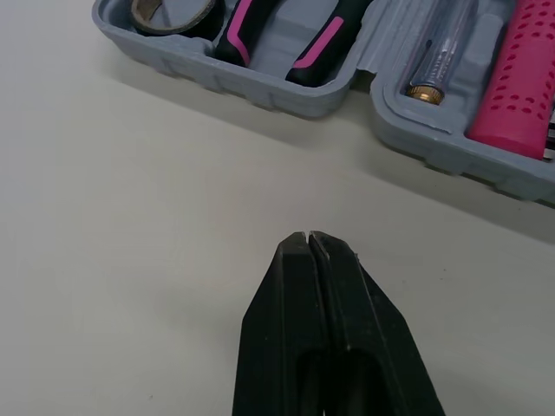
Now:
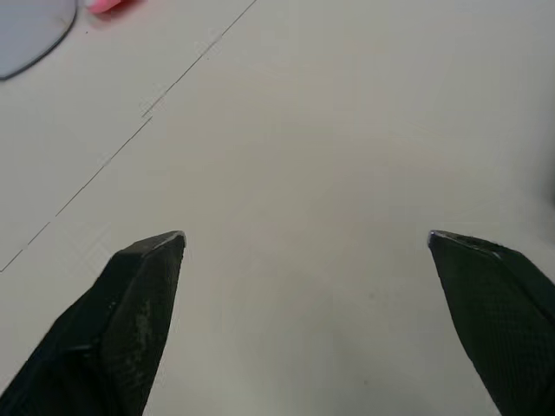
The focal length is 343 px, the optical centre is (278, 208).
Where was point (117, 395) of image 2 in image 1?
on the gripper
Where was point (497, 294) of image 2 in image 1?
on the gripper
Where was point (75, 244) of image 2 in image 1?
out of view
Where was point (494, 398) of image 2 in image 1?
on the gripper
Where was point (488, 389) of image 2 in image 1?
on the gripper
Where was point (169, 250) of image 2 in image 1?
on the gripper
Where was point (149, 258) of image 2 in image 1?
on the gripper
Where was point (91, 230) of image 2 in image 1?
out of view
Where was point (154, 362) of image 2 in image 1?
on the gripper
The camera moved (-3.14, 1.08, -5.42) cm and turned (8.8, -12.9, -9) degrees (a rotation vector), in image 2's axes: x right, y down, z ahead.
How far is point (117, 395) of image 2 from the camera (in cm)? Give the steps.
Same point in image 1: it moves with the camera, so can't triangulate
Depth by eye ≈ 5.9 cm
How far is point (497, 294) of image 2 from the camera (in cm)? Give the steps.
Same point in image 1: it moves with the camera, so can't triangulate
Depth by eye ≈ 7.0 cm
